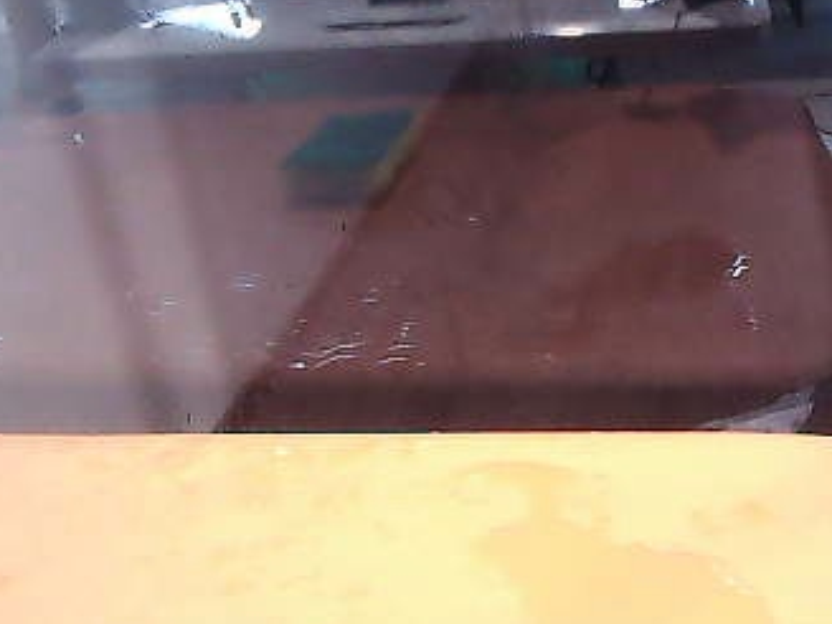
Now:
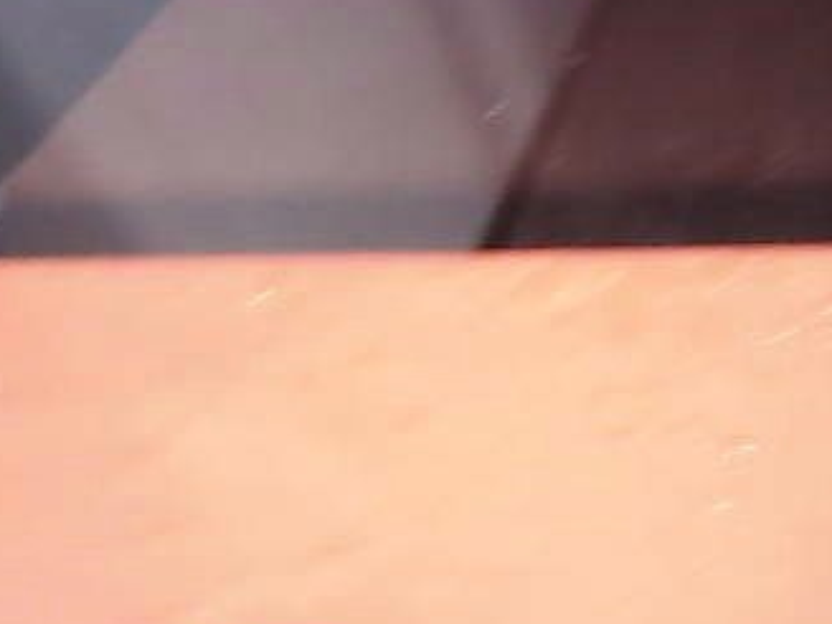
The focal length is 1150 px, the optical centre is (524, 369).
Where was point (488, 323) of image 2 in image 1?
[107, 493]
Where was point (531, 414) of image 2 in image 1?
[138, 574]
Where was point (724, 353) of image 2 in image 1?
[351, 517]
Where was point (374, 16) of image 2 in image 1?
[43, 243]
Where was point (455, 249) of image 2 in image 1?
[82, 432]
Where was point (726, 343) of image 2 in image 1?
[355, 509]
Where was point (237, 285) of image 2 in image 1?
out of view
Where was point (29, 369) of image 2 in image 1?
out of view
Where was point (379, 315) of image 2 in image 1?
out of view
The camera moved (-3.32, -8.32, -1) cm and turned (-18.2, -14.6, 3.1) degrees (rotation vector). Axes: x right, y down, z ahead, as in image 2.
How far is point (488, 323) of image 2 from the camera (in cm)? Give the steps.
In image 1: (107, 493)
Lens distortion: small
Without the rotation = (107, 493) rotated by (18.2, 14.6, -3.1) degrees = (412, 139)
Shift in y = 139 - 323 = -184 px
Pixels from centre = 139 - 369 = -230 px
Depth = (focal length · move down - pixels from centre · move ahead) / shift = (1150 · (-8.32) - (-230) · (-1)) / (-184) = (-9568 - 230) / (-184) = -9798 / (-184) = 53.2 cm
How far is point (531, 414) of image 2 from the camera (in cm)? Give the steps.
In image 1: (138, 574)
Lens distortion: small
Without the rotation = (138, 574) rotated by (18.2, 14.6, -3.1) degrees = (449, 214)
Shift in y = 214 - 414 = -200 px
Pixels from centre = 214 - 369 = -155 px
Depth = (focal length · move down - pixels from centre · move ahead) / shift = (1150 · (-8.32) - (-155) · (-1)) / (-200) = (-9568 - 155) / (-200) = -9723 / (-200) = 48.6 cm
